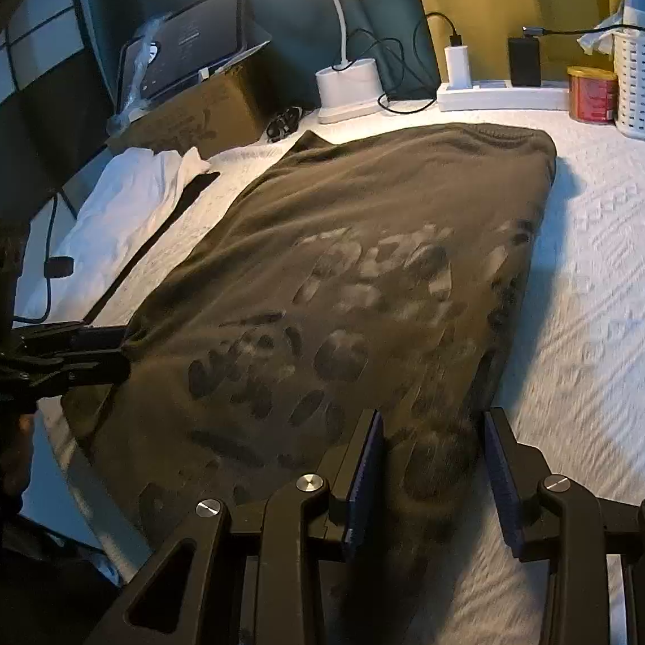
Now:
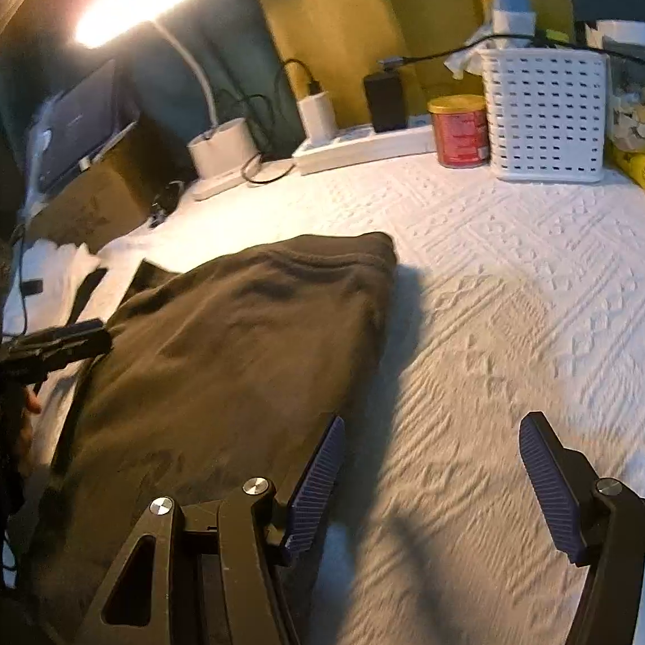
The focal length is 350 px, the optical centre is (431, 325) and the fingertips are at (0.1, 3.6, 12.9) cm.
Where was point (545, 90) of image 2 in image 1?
out of view
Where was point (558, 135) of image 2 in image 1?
out of view
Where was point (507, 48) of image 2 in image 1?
[641, 36]
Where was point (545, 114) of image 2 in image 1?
out of view
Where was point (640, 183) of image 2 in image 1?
out of view
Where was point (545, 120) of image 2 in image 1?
out of view
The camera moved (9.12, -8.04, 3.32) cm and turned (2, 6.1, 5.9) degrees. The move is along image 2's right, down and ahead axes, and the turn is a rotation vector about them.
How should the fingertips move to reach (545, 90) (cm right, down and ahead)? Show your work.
Same point in image 1: out of view, so can't triangulate
Depth by eye ~ 20.1 cm
Right of the camera ~ 8.3 cm
Down from the camera ~ -17.0 cm
From the fingertips = (right, down, depth) - fingertips = (8.3, -17.0, 20.1) - (0.1, 3.6, 12.9) = (8.2, -20.6, 7.2) cm
If I closed now, would that point be between the fingertips? no
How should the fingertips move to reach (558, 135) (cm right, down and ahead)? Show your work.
Same point in image 1: out of view, so can't triangulate
Depth by eye ~ 22.8 cm
Right of the camera ~ 9.8 cm
Down from the camera ~ -14.6 cm
From the fingertips = (right, down, depth) - fingertips = (9.8, -14.6, 22.8) - (0.1, 3.6, 12.9) = (9.7, -18.2, 9.9) cm
If I closed now, would that point be between the fingertips? no
